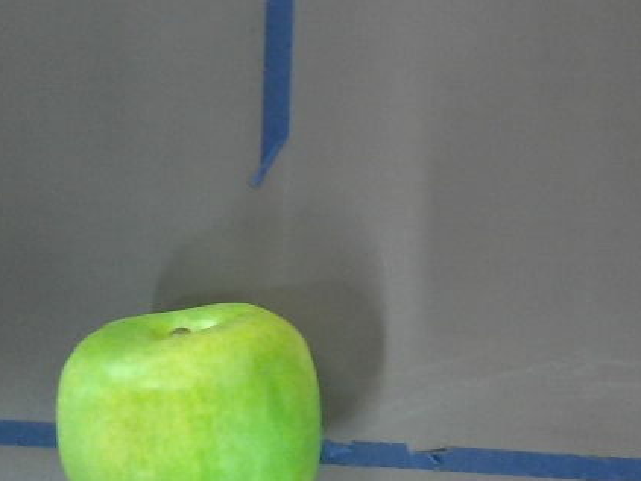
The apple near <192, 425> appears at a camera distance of 8 in.
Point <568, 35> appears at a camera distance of 9 in.
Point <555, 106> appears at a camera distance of 9 in.
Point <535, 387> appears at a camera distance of 9 in.
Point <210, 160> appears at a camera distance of 10 in.
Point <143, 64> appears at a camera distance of 10 in.
